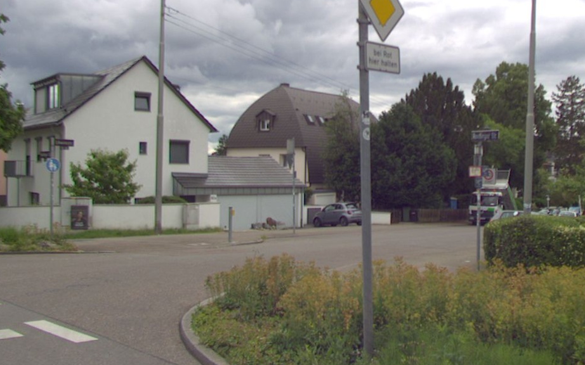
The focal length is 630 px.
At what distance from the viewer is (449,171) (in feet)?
147

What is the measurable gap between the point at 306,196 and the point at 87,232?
19.9 meters

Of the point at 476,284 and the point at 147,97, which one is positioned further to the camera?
the point at 147,97

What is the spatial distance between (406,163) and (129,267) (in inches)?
1234

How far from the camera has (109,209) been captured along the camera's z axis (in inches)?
1025

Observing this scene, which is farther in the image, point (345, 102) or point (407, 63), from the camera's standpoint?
point (345, 102)

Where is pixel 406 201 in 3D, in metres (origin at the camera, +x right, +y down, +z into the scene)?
(8.05, 1.27, 43.97)

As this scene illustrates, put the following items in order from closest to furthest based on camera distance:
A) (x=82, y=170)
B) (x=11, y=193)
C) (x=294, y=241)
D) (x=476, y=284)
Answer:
1. (x=476, y=284)
2. (x=294, y=241)
3. (x=82, y=170)
4. (x=11, y=193)

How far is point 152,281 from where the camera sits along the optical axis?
40.0 feet

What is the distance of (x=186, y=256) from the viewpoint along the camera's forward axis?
17.4 metres

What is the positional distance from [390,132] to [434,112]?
854 centimetres

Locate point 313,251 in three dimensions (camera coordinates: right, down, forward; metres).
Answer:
(0.68, 2.06, 19.43)

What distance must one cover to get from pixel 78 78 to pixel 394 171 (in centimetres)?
2065

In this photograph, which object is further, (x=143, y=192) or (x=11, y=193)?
(x=11, y=193)

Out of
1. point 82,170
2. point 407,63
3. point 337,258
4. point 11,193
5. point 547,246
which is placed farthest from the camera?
point 11,193

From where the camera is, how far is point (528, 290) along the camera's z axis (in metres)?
10.6

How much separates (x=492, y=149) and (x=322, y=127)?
17.2m

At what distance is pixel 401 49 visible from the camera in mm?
5113

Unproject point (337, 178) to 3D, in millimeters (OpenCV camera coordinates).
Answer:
(3442, -306, 47053)

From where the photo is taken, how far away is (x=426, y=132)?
4581 centimetres

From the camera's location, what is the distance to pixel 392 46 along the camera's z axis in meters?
5.22

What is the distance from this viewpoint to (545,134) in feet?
248

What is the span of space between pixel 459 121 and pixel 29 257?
38502 mm
